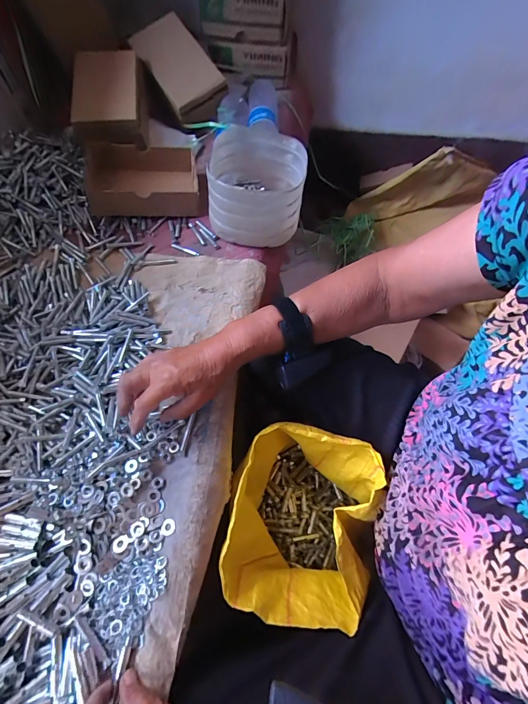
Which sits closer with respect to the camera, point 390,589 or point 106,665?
point 106,665

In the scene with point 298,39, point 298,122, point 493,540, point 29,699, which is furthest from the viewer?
point 298,122

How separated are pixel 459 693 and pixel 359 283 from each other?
42.1 centimetres

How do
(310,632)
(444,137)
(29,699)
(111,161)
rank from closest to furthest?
1. (29,699)
2. (310,632)
3. (111,161)
4. (444,137)

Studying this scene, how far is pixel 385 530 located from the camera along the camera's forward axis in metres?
0.406

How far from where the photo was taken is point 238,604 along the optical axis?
385mm

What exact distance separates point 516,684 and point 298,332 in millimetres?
325

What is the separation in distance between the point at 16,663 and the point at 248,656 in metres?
0.226

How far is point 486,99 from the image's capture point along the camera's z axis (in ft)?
3.271

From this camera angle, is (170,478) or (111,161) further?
(111,161)

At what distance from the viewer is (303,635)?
381 millimetres

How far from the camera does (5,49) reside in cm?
64.9

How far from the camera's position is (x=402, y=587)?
368 mm

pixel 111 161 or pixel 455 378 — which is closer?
pixel 455 378

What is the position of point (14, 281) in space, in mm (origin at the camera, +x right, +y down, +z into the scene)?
(-404, -113, 535)

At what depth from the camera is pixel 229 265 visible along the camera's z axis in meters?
0.570

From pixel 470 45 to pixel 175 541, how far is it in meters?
1.380

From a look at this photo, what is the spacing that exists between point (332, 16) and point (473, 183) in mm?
575

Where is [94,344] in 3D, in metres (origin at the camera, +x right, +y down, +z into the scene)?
(-0.248, -0.012, 0.485)

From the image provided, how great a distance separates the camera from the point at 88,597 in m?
0.345

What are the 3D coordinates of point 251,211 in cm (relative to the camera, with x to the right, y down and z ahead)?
(-1.9, -22.1, 52.1)

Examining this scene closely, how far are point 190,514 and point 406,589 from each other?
0.252m

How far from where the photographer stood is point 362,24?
0.801m
